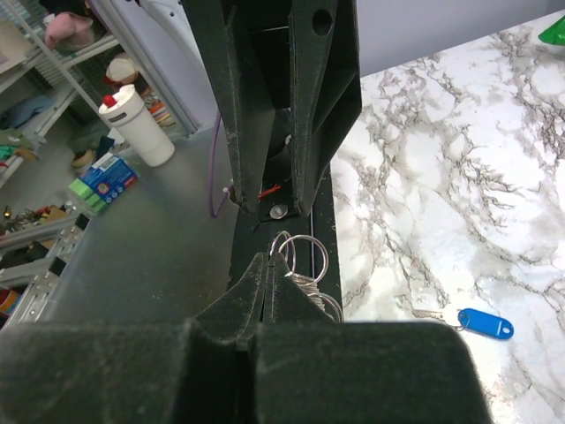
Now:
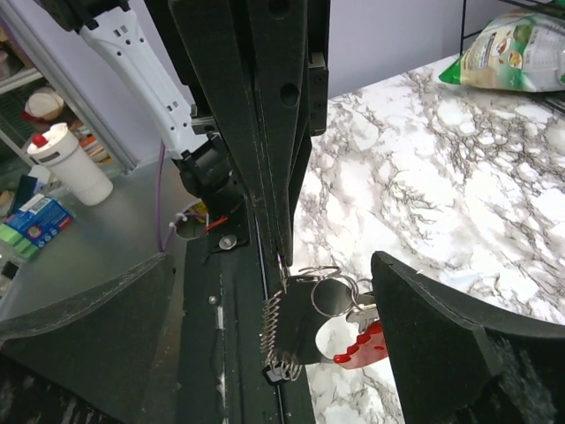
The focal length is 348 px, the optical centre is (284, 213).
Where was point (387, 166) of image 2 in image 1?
[461, 140]
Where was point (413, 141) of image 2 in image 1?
[496, 113]
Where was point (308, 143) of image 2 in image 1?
moved
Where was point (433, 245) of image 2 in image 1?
[508, 233]
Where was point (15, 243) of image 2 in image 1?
[86, 197]
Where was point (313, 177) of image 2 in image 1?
[375, 149]
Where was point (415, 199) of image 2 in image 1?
[490, 179]
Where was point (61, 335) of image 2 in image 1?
on the gripper
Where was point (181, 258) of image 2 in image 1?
[232, 224]
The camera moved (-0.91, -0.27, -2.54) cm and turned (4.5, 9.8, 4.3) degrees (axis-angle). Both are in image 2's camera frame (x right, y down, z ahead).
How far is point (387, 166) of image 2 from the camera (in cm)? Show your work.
Same point in image 1: (461, 140)
Lens distortion: small
Corrected for the turn = (461, 140) rotated by (-4.5, -9.8, -4.3) degrees = (385, 162)
Parallax in y = 162 - 166 = -4 px, too small to triangulate
Depth: about 58.1 cm
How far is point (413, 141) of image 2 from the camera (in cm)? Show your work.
Same point in image 1: (496, 113)
Lens distortion: small
Corrected for the turn = (496, 113) rotated by (-4.5, -9.8, -4.3) degrees = (412, 137)
Parallax in y = 137 - 141 = -4 px, too small to triangulate
Depth: about 60.3 cm
